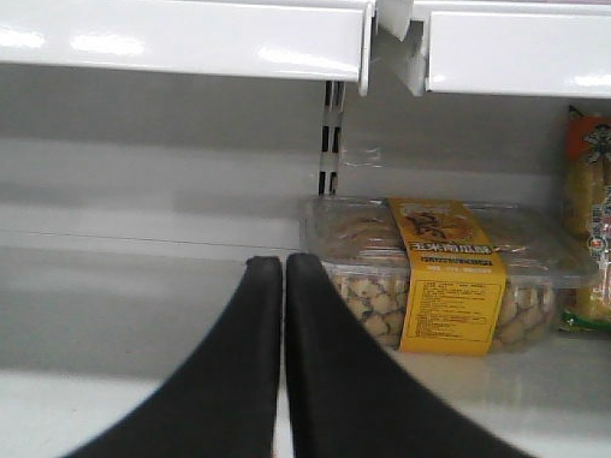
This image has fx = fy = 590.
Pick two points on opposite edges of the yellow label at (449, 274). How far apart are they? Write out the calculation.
Real size ~ 14.5 cm
Edges: (445, 201), (455, 353)
Size in pixels = sqrt((455 - 445)**2 + (353 - 201)**2) = 152 px
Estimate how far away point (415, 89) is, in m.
0.226
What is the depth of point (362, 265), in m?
0.472
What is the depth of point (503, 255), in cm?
48.8
